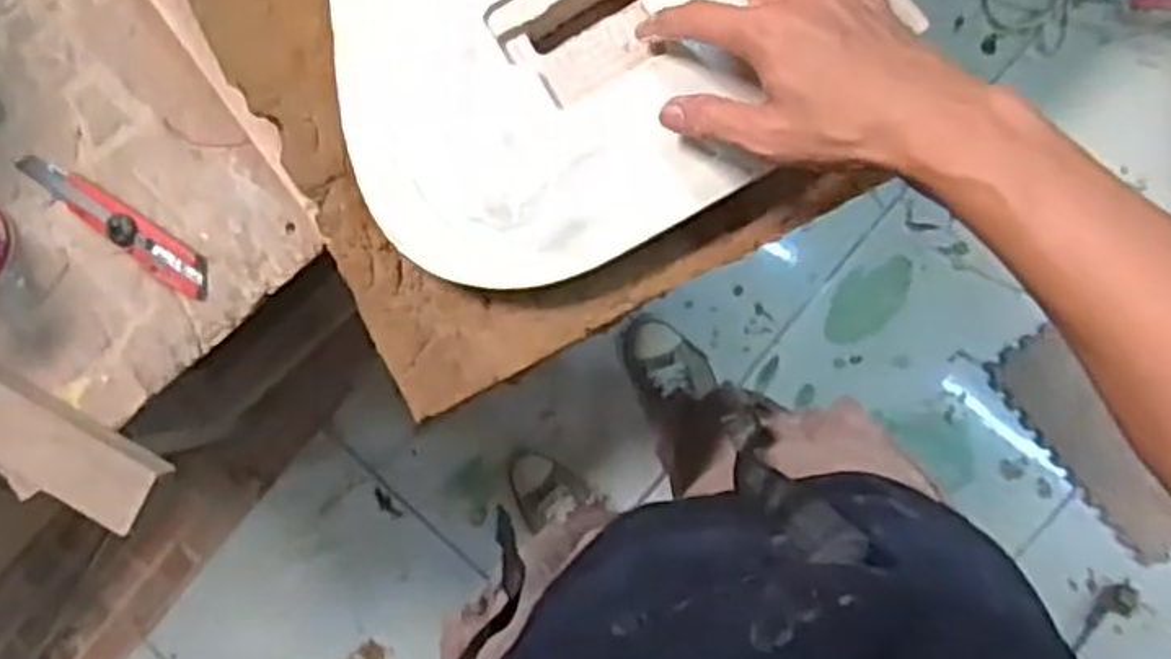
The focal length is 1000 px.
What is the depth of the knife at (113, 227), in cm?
74.6
